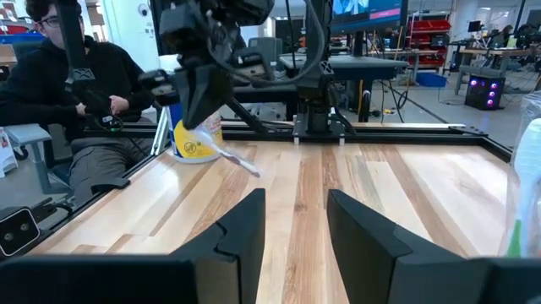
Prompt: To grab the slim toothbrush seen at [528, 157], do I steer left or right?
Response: right

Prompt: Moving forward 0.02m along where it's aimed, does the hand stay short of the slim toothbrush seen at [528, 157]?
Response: yes

